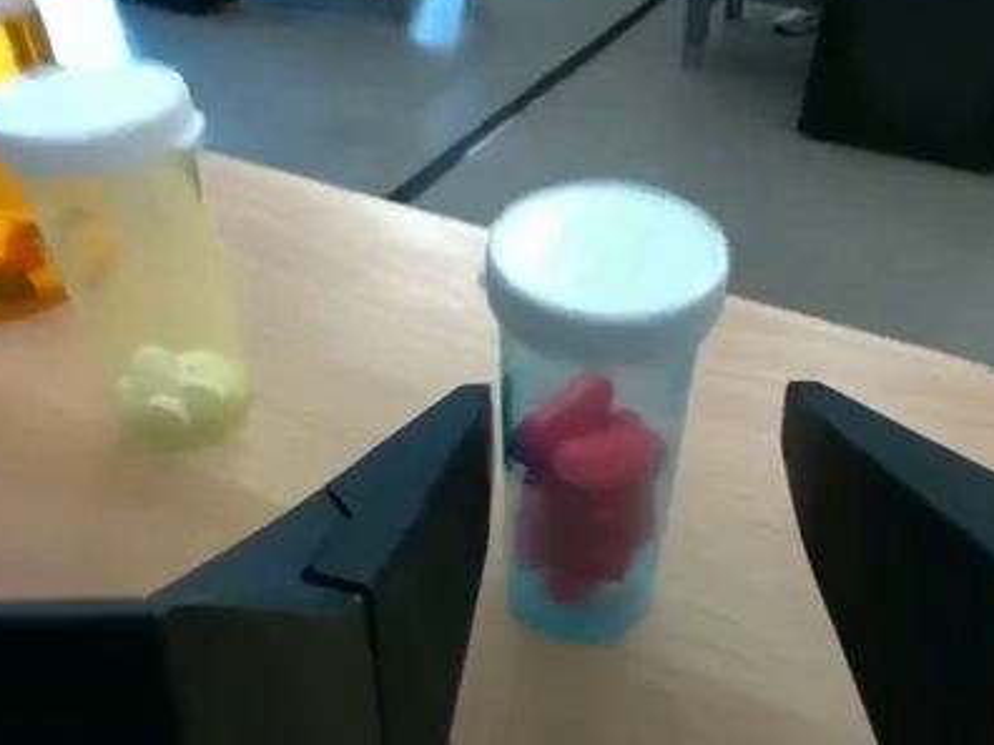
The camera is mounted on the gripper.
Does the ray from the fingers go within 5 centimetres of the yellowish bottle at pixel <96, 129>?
No
